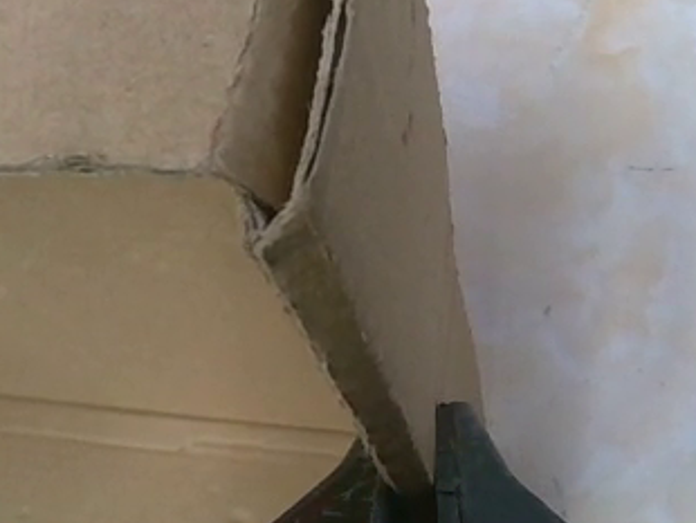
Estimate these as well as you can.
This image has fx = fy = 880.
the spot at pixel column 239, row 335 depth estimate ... 20.7 centimeters
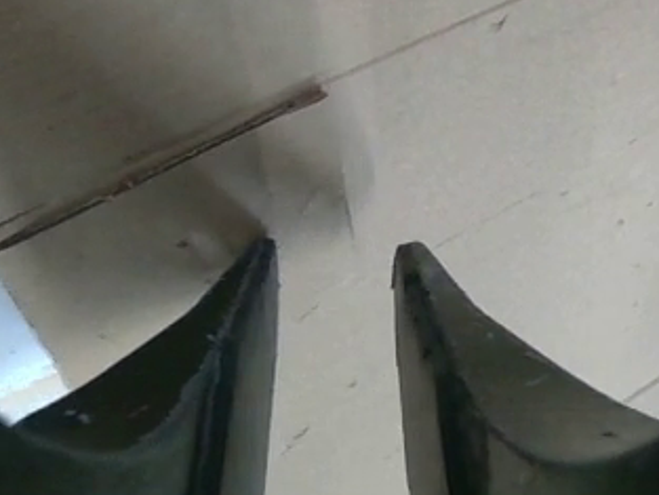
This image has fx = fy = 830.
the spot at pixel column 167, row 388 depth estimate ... 8.6 centimeters
